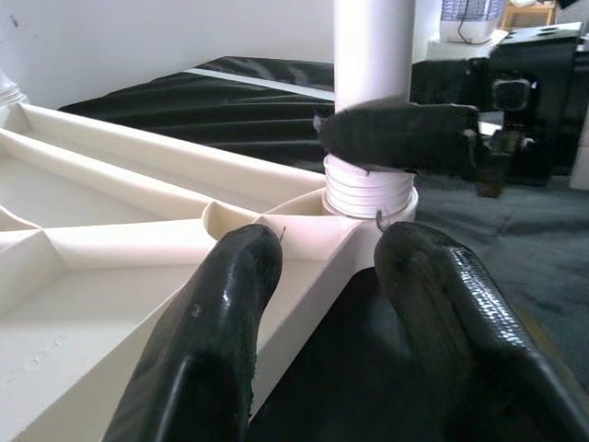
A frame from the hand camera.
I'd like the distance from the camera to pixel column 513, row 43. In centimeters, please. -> 15.0
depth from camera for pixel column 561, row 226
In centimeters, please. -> 25.6
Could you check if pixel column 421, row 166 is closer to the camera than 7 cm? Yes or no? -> No
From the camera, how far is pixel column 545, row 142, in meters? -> 0.151
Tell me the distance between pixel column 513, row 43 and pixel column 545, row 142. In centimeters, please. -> 4.2
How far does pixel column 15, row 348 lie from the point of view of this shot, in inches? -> 7.3
